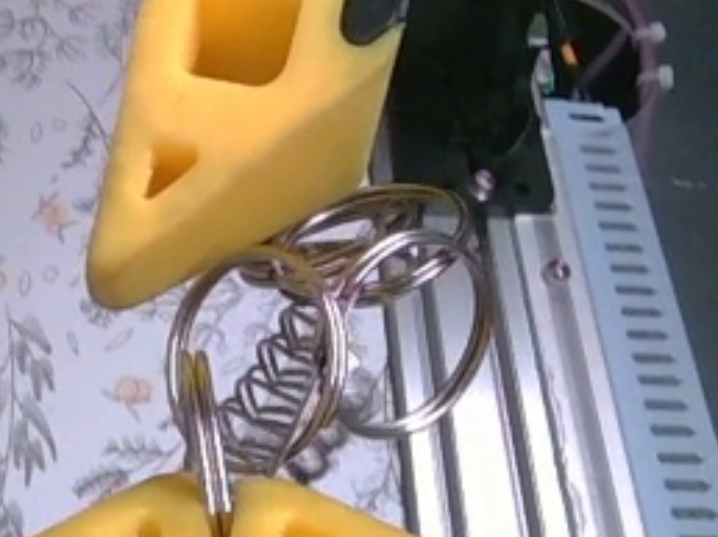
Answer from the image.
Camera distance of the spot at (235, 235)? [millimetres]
approximately 114 mm
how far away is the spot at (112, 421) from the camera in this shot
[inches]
approximately 16.6 in
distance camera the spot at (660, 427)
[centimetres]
approximately 47.3 cm
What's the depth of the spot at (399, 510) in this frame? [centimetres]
approximately 43.0 cm
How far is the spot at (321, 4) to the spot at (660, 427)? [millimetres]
approximately 400 mm
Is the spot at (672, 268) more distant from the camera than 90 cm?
no
